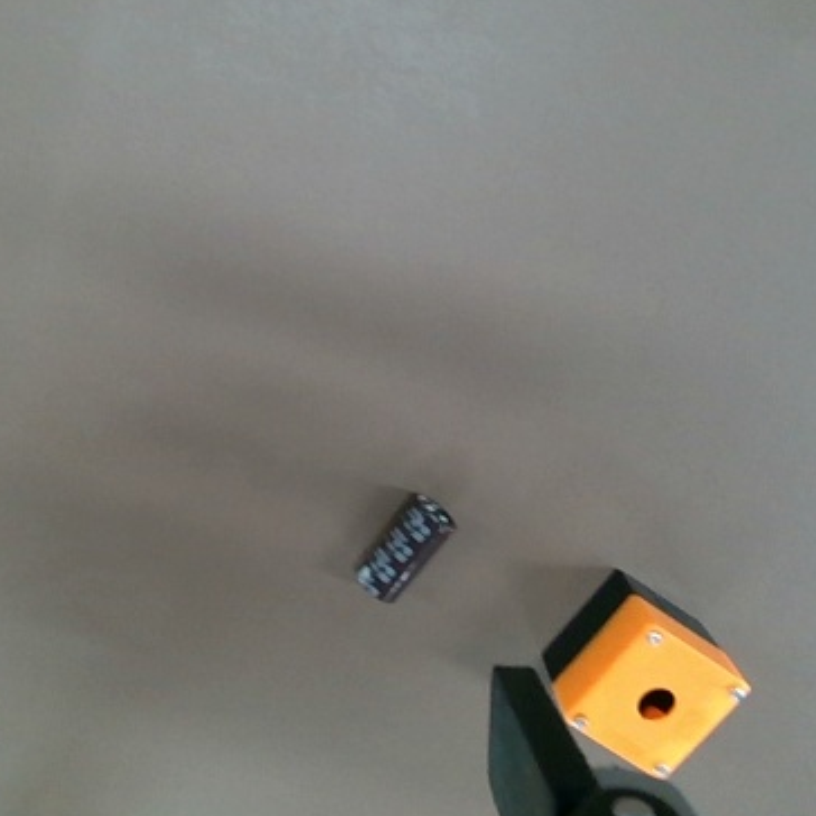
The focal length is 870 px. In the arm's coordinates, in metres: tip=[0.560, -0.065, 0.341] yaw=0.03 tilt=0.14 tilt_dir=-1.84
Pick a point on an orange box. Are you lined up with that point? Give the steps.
Orange box: at (646, 698)
Spot straight below the gripper: (300, 329)
Offset right in the picture ≈ 0.198 m
Offset up in the picture ≈ -0.208 m
Picture right, in the arm's axes = (cos(yaw), sin(yaw)) = (cos(0.03), sin(0.03)) = (1.000, 0.030)
Picture up, in the arm's axes = (-sin(yaw), cos(yaw)) = (-0.030, 1.000)
Move = offset right * picture right + offset up * picture up = 0.198 * (1.000, 0.030) + (-0.208) * (-0.030, 1.000) = (0.204, -0.202) m
New position = tip + move = (0.560, -0.065) + (0.204, -0.202) = (0.764, -0.267) m
Distance to move = sqrt(0.204^2 + (-0.202)^2) = 0.287 m
Lined up (within 0.02 m)? 0.287 >= 0.02, so no
